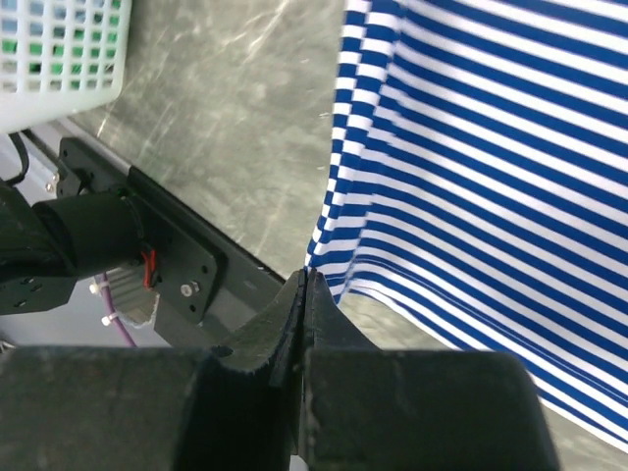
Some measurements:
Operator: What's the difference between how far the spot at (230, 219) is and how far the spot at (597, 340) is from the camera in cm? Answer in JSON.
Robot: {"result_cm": 10.0}
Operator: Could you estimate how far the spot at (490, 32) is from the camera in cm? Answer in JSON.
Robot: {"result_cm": 16.0}
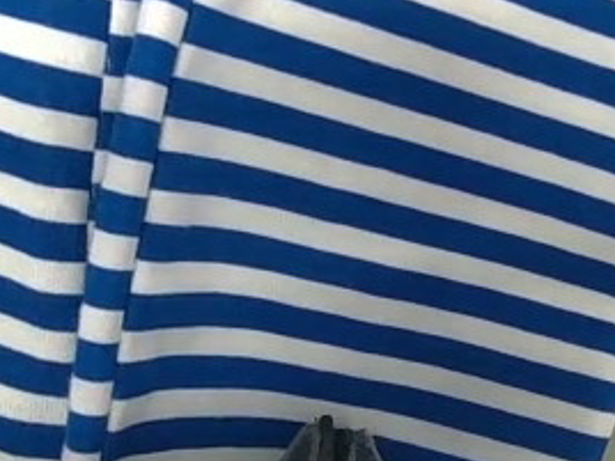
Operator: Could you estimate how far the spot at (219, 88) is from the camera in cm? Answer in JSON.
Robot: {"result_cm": 13.2}
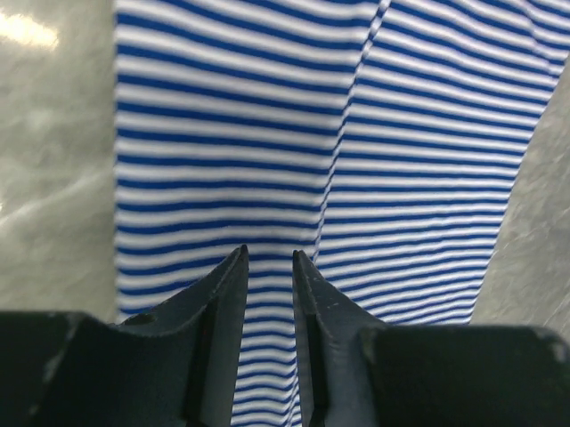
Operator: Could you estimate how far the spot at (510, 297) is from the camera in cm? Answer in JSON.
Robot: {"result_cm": 35.3}
